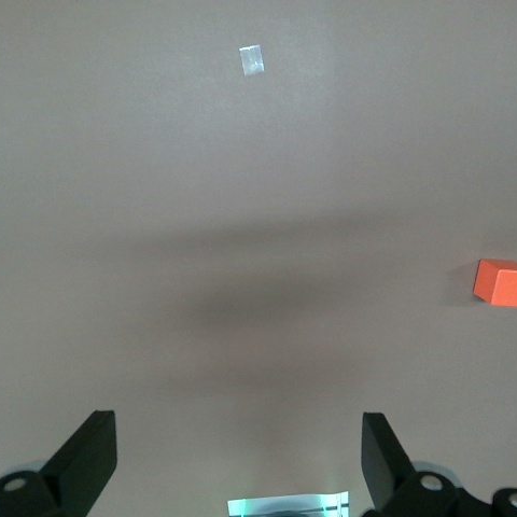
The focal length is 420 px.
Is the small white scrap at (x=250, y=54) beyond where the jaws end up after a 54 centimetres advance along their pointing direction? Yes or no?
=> no
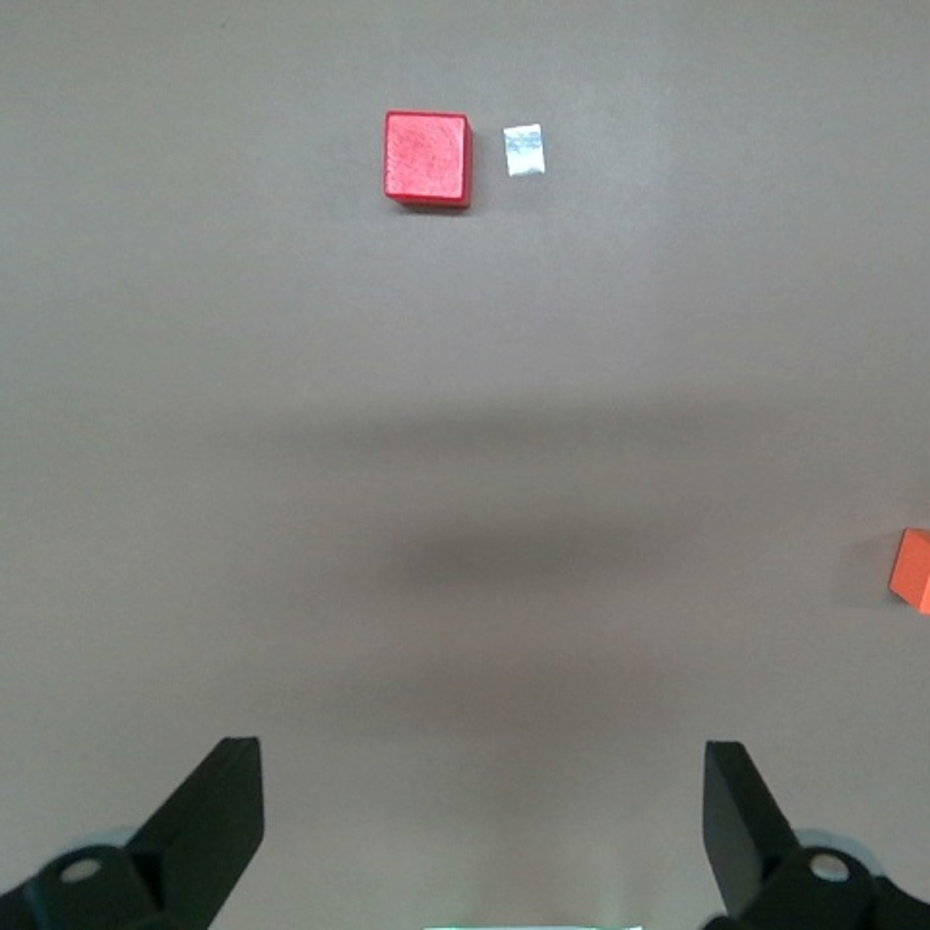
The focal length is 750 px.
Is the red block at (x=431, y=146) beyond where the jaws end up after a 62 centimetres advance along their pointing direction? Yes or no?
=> no
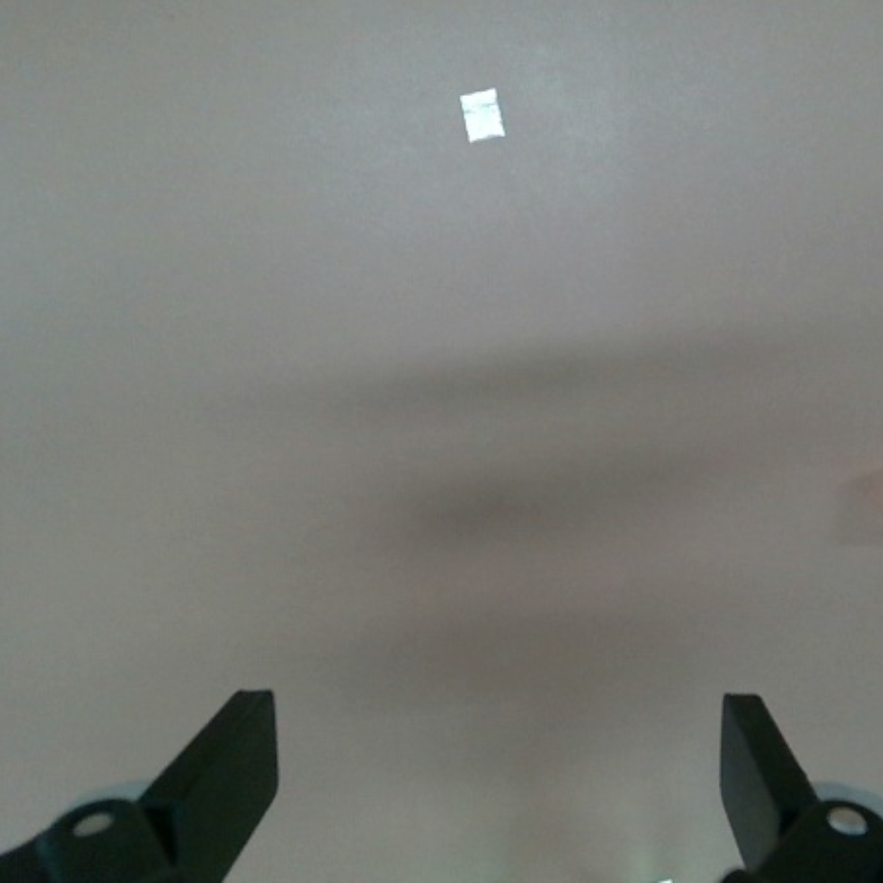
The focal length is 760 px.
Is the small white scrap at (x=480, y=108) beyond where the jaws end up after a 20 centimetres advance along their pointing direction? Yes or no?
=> yes
